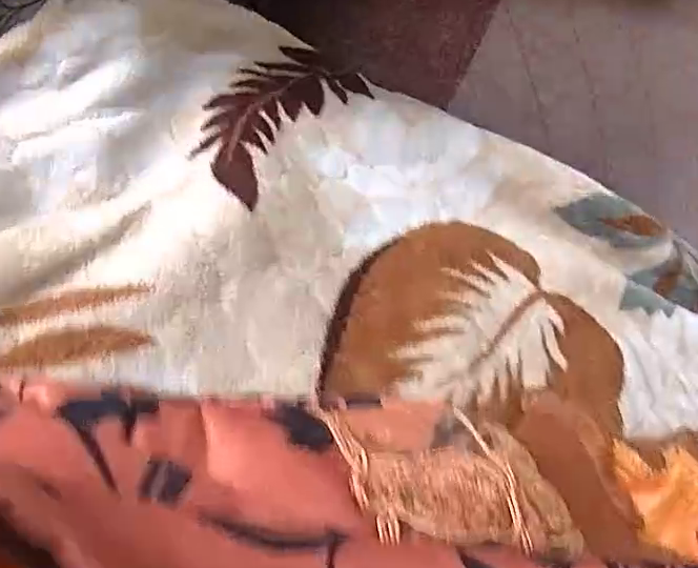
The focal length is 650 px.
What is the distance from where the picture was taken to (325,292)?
0.225 m

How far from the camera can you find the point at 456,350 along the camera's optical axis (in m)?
0.237

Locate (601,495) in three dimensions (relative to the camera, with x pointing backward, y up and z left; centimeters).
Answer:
(-20.1, -6.8, -8.8)

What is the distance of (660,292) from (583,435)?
0.521 feet

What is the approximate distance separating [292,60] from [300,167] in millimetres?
65

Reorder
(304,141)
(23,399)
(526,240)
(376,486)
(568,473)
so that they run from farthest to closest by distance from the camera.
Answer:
(526,240) → (304,141) → (568,473) → (376,486) → (23,399)

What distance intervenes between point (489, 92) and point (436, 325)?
16.5cm

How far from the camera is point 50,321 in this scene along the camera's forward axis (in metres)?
0.168

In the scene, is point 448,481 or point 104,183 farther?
point 104,183

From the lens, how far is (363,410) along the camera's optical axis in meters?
0.185

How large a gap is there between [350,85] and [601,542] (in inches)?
8.66

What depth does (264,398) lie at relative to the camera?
187 mm

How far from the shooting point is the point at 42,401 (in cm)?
12.6

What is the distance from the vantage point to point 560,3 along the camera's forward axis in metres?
0.312

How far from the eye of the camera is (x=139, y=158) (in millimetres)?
216

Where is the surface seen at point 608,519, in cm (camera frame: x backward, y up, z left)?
(-19.8, -7.5, -9.0)

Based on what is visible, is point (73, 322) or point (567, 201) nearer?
point (73, 322)

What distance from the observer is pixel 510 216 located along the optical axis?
30.9cm

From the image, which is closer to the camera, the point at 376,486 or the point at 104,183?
the point at 376,486

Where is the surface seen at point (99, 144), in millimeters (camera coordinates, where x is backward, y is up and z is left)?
(-209, 52, 84)

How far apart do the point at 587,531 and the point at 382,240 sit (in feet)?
0.438

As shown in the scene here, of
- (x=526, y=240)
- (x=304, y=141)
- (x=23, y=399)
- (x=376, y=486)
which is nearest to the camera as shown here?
(x=23, y=399)

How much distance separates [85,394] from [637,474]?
7.43 inches
